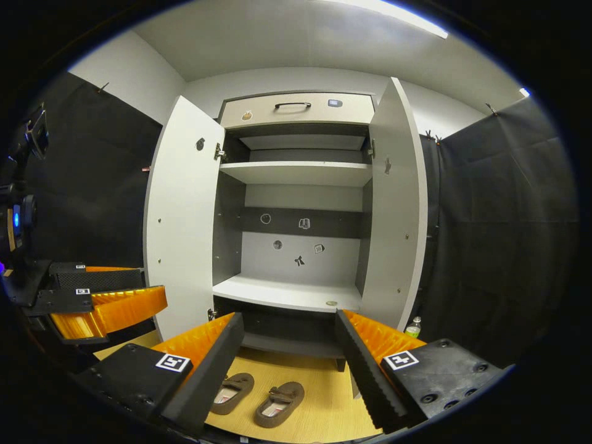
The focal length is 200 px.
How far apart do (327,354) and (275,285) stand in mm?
349

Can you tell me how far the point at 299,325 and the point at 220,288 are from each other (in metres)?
0.350

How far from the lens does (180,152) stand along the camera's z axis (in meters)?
0.390

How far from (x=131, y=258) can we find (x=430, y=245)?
1.811 m

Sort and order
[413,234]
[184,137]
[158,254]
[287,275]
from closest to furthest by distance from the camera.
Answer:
[413,234] → [158,254] → [184,137] → [287,275]

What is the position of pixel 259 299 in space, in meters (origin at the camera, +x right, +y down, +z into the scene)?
(-0.108, 0.264, 0.541)

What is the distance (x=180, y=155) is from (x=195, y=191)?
0.390 feet

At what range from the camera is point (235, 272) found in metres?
0.776

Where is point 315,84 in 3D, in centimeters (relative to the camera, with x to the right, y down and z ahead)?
(19.8, -142.2, 136.3)

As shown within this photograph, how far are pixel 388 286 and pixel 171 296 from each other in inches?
18.92

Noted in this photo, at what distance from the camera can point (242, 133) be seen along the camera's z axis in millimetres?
617

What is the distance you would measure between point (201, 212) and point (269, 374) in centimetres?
63.1

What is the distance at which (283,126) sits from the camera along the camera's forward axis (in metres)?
0.573

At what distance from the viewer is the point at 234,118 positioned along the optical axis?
0.562 m

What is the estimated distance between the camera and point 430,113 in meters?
1.093

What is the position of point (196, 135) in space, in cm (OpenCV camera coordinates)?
(-26.5, -26.8, 43.5)

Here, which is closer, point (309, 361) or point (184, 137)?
point (184, 137)

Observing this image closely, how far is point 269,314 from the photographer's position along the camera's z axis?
75.6 centimetres

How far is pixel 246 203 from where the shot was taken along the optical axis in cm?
84.8

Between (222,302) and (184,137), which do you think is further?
(222,302)

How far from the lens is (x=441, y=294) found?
868 mm

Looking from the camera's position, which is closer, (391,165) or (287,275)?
(391,165)

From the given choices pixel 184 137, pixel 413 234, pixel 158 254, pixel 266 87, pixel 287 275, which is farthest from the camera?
pixel 266 87
